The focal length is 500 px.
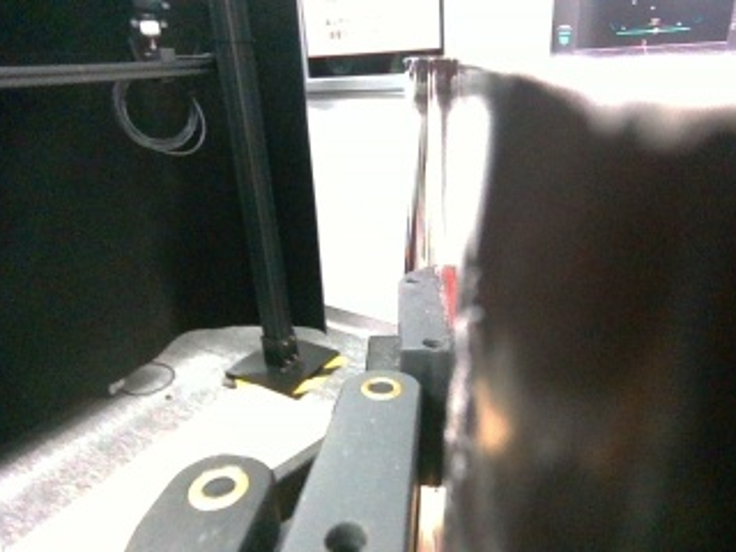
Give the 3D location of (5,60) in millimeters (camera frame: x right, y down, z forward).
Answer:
(-810, -484, 1186)

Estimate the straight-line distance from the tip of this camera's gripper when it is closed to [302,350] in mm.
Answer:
1868

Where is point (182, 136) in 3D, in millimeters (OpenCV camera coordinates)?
(-549, -417, 1540)

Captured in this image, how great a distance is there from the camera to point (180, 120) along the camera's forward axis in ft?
5.125

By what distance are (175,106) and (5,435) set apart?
102.1 cm

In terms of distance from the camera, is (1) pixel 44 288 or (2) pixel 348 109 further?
(2) pixel 348 109

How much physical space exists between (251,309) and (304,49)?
2.936 ft

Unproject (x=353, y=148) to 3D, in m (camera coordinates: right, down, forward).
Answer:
(-0.047, -0.441, 1.737)

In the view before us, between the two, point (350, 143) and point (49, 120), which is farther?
point (350, 143)

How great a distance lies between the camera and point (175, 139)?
5.042 feet

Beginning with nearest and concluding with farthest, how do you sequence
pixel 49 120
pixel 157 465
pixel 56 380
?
pixel 157 465, pixel 49 120, pixel 56 380

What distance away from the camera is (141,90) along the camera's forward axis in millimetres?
1451

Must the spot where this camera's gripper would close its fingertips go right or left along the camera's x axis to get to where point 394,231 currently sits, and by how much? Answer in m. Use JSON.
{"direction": "right", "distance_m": 0.080}

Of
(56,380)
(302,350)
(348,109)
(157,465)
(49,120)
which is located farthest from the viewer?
(302,350)

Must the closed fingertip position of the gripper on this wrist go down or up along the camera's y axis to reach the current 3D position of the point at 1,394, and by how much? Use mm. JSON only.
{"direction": "down", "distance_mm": 301}

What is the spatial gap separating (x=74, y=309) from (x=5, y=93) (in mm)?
577

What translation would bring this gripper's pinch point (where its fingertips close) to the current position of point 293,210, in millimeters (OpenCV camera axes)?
(-257, -221, 1551)

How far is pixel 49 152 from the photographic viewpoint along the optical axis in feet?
4.302

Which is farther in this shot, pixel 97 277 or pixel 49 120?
pixel 97 277

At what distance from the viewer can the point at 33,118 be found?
1.265 metres

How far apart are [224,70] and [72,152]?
458 millimetres

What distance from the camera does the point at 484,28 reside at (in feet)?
4.422

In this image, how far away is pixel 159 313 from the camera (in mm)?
1708

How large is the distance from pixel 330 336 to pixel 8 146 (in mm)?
1197

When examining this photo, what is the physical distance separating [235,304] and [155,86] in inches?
30.12

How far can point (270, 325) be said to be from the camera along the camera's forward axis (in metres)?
1.793

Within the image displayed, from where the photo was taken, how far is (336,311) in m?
2.100
